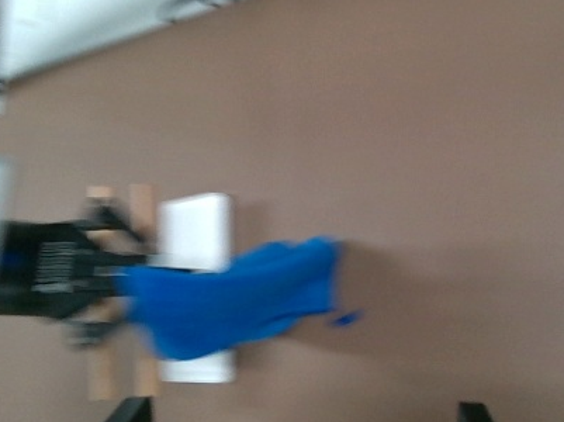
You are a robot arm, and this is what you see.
A string stretched from point (x=327, y=162) to point (x=550, y=137) would measure 0.250 meters.
Straight-line distance, point (x=355, y=296) to point (x=546, y=45): 0.319 meters.
In the real scene, point (x=211, y=173) and point (x=315, y=311) are separated by 0.271 meters, point to point.
The z-distance from the camera to point (x=315, y=311) is 0.566 meters.
As far as I can tell, point (x=327, y=162) is 0.635 meters from the camera.
